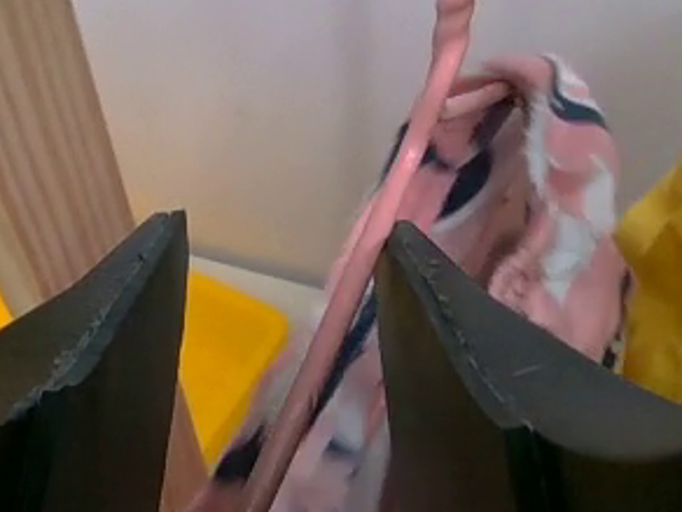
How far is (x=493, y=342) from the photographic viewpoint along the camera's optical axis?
0.107 m

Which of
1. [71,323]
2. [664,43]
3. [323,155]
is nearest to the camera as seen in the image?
[71,323]

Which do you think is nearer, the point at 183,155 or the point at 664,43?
the point at 664,43

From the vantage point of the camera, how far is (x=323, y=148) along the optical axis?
0.577 meters

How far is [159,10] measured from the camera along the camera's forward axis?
53.5cm

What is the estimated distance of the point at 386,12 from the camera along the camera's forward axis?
0.488 m

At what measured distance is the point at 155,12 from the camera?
0.537 metres

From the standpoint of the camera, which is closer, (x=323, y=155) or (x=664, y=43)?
(x=664, y=43)

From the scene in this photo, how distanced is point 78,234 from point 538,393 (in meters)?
0.181

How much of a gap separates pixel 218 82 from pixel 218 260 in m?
0.177

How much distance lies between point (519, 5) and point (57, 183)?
0.302 meters

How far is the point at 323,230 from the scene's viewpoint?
0.636 metres

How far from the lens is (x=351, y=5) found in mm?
491

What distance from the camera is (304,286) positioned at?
684mm

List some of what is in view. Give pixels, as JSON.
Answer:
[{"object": "pink hanger", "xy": [456, 1]}]

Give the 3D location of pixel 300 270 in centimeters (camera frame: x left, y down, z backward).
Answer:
(3.4, 1.2, -67.5)

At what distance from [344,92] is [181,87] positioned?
0.376 ft

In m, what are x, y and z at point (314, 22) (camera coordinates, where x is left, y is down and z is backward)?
(0.017, -0.132, -0.507)
